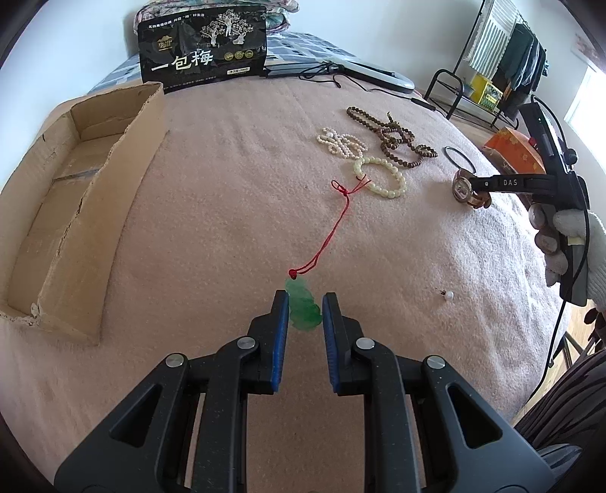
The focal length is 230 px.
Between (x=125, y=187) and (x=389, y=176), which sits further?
(x=389, y=176)

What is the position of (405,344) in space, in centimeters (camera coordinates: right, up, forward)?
(7.1, -7.4, 14.1)

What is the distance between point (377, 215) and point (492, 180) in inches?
6.25

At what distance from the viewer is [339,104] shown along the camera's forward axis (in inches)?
13.16

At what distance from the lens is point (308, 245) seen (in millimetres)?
172

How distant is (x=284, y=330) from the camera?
0.09m

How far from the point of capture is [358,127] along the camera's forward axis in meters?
0.29

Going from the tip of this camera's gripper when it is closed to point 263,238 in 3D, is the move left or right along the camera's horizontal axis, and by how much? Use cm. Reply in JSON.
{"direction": "left", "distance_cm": 2.9}

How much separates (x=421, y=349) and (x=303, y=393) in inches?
3.53

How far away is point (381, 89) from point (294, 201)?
45.6 cm

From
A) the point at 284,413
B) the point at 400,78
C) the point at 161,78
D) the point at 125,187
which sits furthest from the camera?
the point at 400,78

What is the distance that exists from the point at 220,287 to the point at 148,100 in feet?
0.59

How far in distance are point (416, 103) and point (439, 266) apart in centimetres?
46.9

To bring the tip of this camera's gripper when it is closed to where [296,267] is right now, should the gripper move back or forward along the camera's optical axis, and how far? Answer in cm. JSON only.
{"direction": "forward", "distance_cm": 3.0}

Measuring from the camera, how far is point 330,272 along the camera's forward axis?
0.537 feet

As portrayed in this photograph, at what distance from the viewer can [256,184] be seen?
0.20 meters

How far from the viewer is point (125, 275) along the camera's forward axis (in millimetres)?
132

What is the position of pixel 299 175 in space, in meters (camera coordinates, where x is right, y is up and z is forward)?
(-0.004, 0.059, 0.214)

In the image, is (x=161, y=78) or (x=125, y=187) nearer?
(x=125, y=187)

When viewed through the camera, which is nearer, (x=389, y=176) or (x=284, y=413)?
(x=284, y=413)

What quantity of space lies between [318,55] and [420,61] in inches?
61.96

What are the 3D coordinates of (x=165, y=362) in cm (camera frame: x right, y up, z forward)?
(-4.8, -4.3, 6.2)

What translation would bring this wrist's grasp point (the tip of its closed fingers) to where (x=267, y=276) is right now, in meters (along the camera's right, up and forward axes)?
(-0.024, 0.010, 0.023)

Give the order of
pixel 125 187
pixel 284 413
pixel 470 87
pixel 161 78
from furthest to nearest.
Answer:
1. pixel 470 87
2. pixel 161 78
3. pixel 125 187
4. pixel 284 413

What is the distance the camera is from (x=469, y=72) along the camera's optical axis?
1285 millimetres

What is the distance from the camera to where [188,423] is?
4.9 cm

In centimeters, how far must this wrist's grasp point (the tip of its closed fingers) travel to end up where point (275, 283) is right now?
2.9
